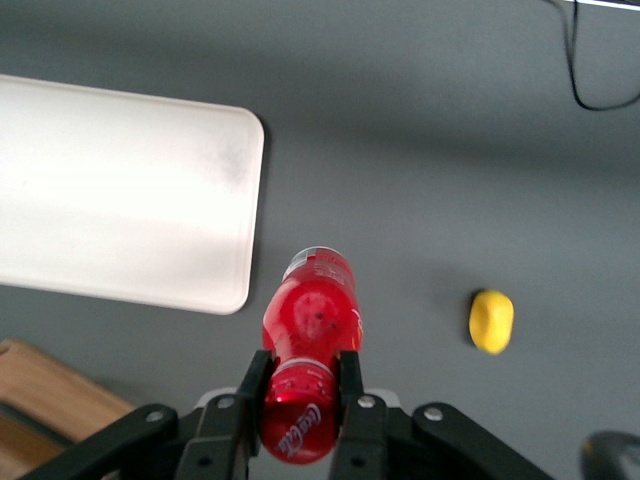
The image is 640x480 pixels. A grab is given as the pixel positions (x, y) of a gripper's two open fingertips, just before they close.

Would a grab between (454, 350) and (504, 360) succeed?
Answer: No

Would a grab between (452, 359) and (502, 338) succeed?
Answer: No

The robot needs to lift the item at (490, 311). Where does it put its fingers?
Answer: [[462, 330], [514, 307]]

